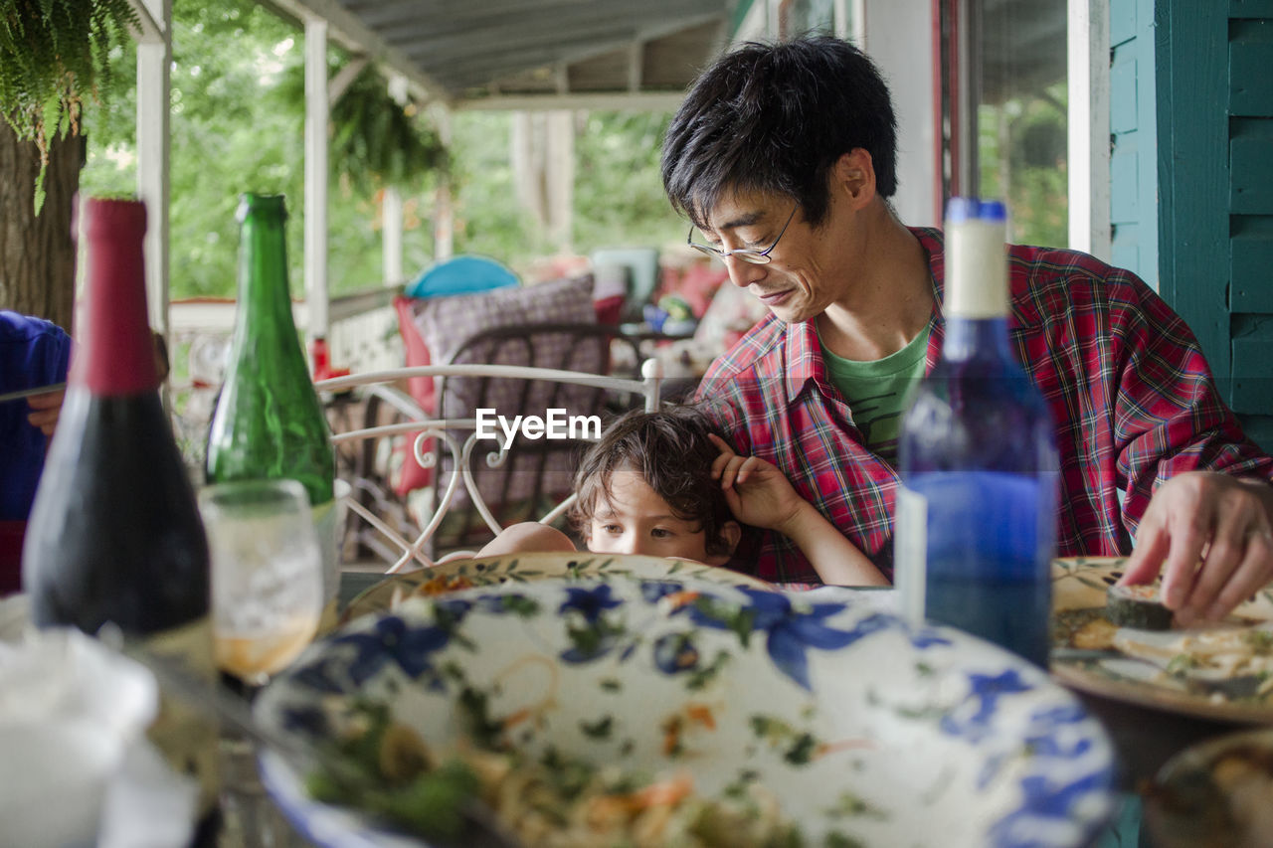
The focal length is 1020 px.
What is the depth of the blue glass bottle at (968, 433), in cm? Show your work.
Endpoints: (977, 200), (977, 637)
Physical size: about 24.5 cm
Size in the image = 637 - 200 = 437 px
Distance = focal length * physical size / size in the image = 1020 * 24.5 / 437 = 57.2 cm
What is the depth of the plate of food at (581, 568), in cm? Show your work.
Endpoints: (340, 620), (766, 584)
Physical size: about 32.0 cm
Size in the image = sqrt((766 - 340)^2 + (620 - 584)^2) = 428 px
Distance = focal length * physical size / size in the image = 1020 * 32.0 / 428 = 76.3 cm
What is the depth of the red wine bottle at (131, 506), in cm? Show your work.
Endpoints: (135, 199), (158, 748)
Physical size: about 27.0 cm
Size in the image = sqrt((158 - 135)^2 + (748 - 199)^2) = 549 px
Distance = focal length * physical size / size in the image = 1020 * 27.0 / 549 = 50.2 cm
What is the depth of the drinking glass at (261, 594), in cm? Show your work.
Endpoints: (239, 482), (261, 684)
Physical size: about 10.1 cm
Size in the image = sqrt((261 - 239)^2 + (684 - 482)^2) = 203 px
Distance = focal length * physical size / size in the image = 1020 * 10.1 / 203 = 50.7 cm
